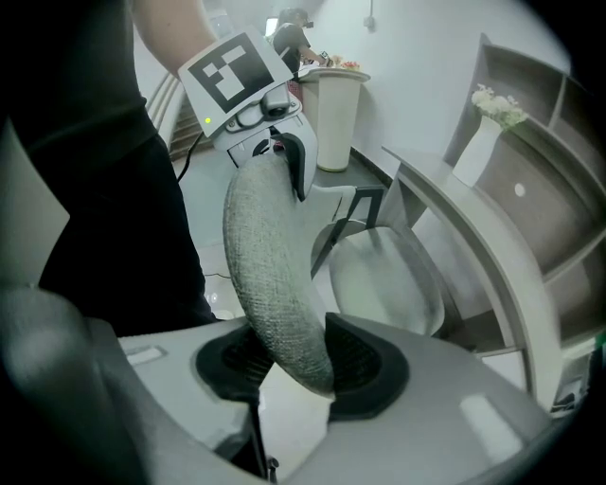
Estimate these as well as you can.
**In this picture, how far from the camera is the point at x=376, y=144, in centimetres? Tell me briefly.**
In camera coordinates, the point at x=376, y=144 has a depth of 99.8 centimetres.

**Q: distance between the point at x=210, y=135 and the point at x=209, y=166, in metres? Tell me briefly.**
Measured in 3D, the distance from the point at x=210, y=135 to the point at x=209, y=166 is 1.799 metres.

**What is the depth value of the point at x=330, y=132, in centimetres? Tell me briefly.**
Relative to the camera, the point at x=330, y=132 sits at a depth of 90.3 centimetres.

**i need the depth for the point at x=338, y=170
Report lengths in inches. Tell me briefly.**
The estimated depth of the point at x=338, y=170 from the camera is 44.8 inches.

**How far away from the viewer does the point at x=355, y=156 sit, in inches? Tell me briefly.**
The camera is separated from the point at x=355, y=156 by 51.9 inches.

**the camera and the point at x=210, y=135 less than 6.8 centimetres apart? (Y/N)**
N.

